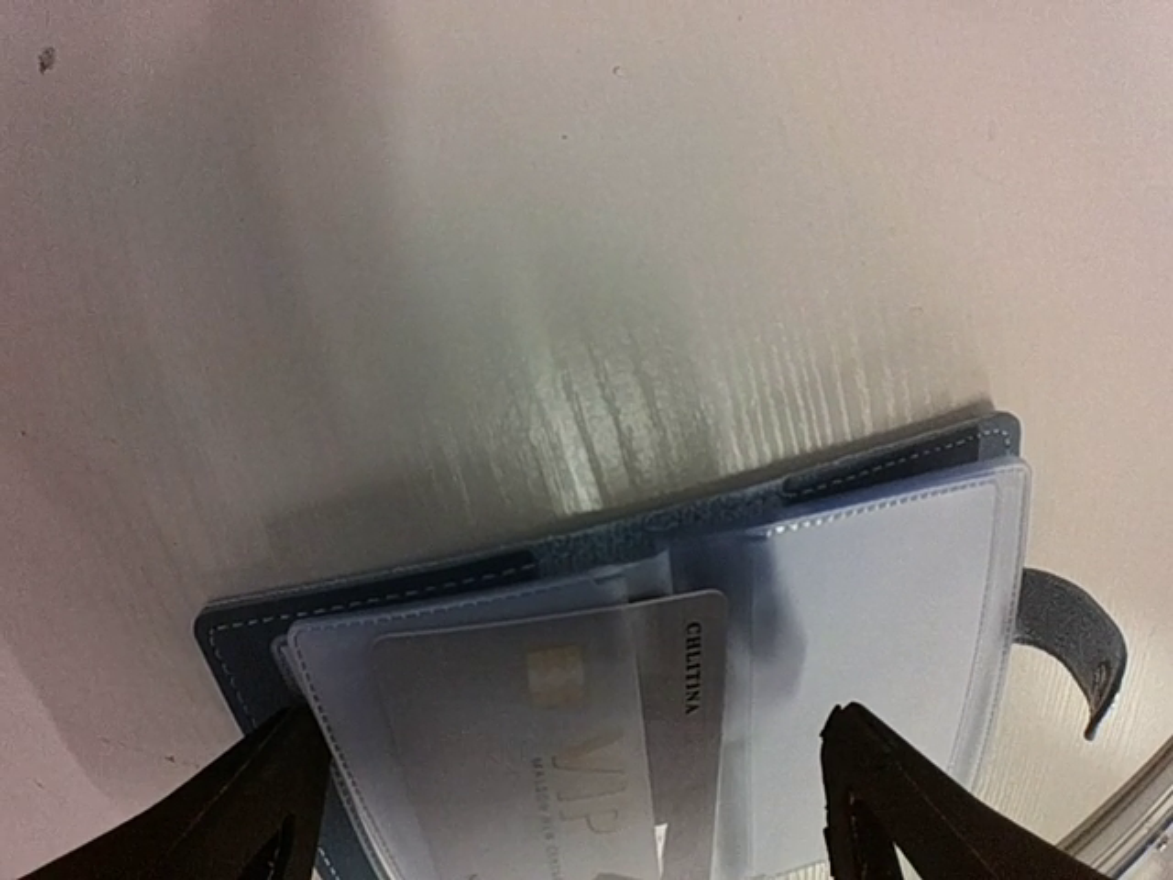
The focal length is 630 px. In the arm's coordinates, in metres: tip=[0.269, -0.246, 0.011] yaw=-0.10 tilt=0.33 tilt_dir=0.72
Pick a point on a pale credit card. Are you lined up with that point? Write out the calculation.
Pale credit card: at (515, 719)
Spot straight below the gripper: (566, 750)
Error right in the image ≈ -0.008 m
Error up in the image ≈ 0.008 m
Image right, in the arm's axes = (cos(yaw), sin(yaw)) = (cos(-0.10), sin(-0.10)) = (0.995, -0.100)
Image up, in the arm's axes = (-sin(yaw), cos(yaw)) = (0.100, 0.995)
Move = error right * image right + error up * image up = -0.008 * (0.995, -0.100) + 0.008 * (0.100, 0.995) = (-0.007, 0.009) m
Goal = tip + move = (0.269, -0.246) + (-0.007, 0.009) = (0.262, -0.237) m
Distance to move = sqrt((-0.007)^2 + 0.009^2) = 0.011 m
Lined up (within 0.02 m)? 0.011 < 0.02, so yes
